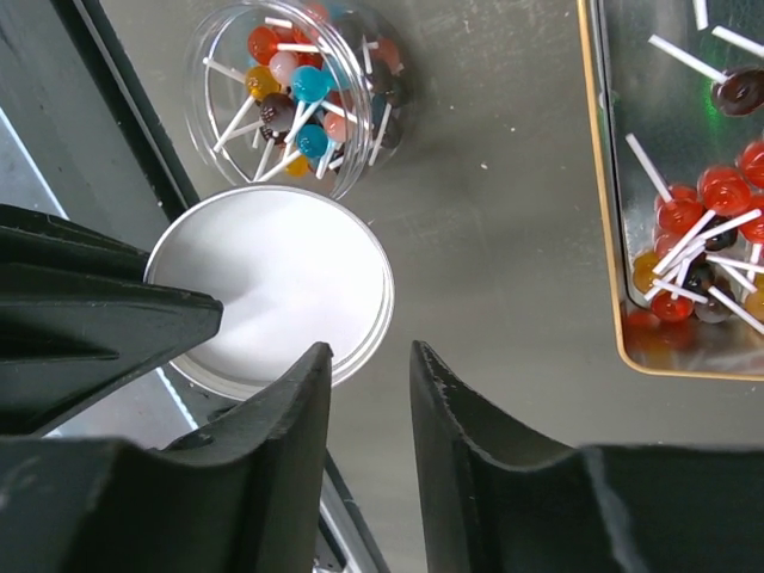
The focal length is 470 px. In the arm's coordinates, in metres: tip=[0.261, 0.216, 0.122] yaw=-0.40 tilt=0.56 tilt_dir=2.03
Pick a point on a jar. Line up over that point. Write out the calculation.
Jar: at (271, 65)
Where the gripper would land: (466, 233)
Gap right in the picture ≈ -0.076 m
Gap up in the picture ≈ 0.077 m
Picture right, in the arm's axes = (cos(yaw), sin(yaw)) = (cos(-0.40), sin(-0.40)) = (0.921, -0.389)
Picture up, in the arm's axes = (-sin(yaw), cos(yaw)) = (0.389, 0.921)
Move = gap right · picture right + gap up · picture up = -0.076 · (0.921, -0.389) + 0.077 · (0.389, 0.921) = (-0.040, 0.100) m
Target = tip + move = (0.261, 0.216) + (-0.040, 0.100) = (0.221, 0.316) m
Distance to move = √((-0.040)² + 0.100²) = 0.108 m
Lined up already (within 0.02 m)? 0.108 ≥ 0.02, so no
